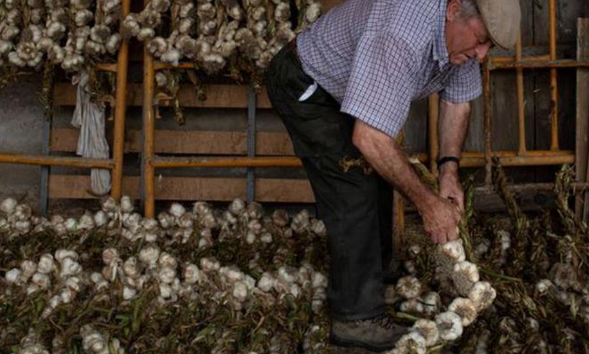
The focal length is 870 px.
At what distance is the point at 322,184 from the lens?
3.12m

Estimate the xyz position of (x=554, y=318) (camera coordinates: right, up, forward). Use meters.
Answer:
(0.89, -0.49, 2.97)

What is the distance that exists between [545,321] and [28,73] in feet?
9.02

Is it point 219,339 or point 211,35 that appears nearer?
point 219,339

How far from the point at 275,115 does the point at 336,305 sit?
5.22ft

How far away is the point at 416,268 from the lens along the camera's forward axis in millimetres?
3540

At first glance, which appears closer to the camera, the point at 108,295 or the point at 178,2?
the point at 108,295

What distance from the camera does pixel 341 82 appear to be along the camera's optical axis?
300cm

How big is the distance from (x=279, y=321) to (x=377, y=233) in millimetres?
466

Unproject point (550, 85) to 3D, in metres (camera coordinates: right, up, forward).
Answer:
(1.24, 0.44, 4.14)

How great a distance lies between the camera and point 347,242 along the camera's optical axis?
3089 mm

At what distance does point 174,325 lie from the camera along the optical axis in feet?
10.2

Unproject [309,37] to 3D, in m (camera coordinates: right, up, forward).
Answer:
(0.05, 0.49, 3.08)

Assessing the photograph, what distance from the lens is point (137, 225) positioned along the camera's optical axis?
13.5 ft

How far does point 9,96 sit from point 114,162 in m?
0.79

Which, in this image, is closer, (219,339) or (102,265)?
(219,339)

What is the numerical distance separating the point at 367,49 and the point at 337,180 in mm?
600

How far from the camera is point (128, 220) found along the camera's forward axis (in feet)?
13.5

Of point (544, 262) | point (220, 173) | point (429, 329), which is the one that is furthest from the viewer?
point (220, 173)

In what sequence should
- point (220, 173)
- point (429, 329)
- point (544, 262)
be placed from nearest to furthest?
1. point (429, 329)
2. point (544, 262)
3. point (220, 173)

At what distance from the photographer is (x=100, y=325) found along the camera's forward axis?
3.08 meters

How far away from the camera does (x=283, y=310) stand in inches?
129

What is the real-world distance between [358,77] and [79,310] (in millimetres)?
1337
